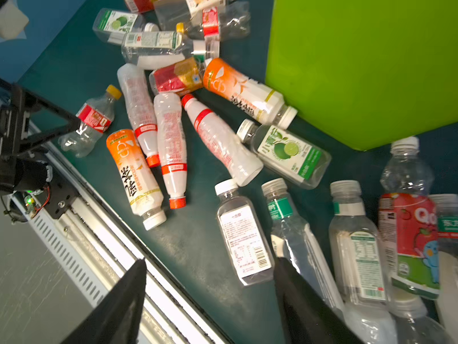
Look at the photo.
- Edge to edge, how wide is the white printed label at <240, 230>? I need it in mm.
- 54 mm
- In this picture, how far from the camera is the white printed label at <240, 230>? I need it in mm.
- 312 mm
